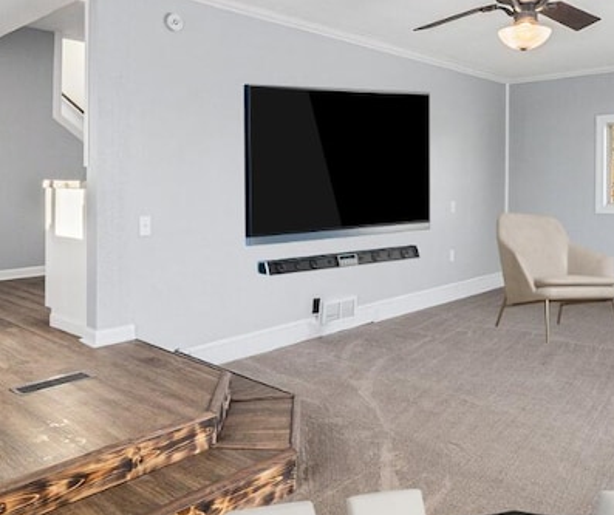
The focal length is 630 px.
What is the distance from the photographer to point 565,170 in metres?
7.11

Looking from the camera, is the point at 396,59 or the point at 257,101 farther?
the point at 396,59

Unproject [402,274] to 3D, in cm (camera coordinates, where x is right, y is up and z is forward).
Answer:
(89, -15, 594)

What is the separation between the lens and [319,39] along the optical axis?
4.89 meters

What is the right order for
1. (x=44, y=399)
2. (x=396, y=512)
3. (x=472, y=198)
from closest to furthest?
(x=396, y=512) < (x=44, y=399) < (x=472, y=198)

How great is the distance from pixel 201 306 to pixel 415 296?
258 centimetres

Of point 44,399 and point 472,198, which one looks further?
point 472,198

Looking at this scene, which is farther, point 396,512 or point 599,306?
point 599,306

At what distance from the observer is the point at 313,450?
10.0ft

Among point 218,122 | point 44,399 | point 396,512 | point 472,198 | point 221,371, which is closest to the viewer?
point 396,512

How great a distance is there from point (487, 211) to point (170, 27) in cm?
457

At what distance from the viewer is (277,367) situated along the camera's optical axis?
4.32 metres

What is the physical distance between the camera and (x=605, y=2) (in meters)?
4.29

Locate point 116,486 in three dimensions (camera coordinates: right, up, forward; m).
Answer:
(-0.71, -0.84, 2.39)

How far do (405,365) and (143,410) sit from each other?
7.15 feet

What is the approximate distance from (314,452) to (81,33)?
13.6 ft

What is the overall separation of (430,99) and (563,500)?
4297 millimetres

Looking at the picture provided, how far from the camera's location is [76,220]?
3869 mm

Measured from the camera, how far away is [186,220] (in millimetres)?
4059

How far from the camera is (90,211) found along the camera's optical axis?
361 cm

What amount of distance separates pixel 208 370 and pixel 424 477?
1.21 metres

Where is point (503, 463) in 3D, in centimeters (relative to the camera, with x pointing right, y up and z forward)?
(88, -91, 296)

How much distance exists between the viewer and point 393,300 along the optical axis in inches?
231
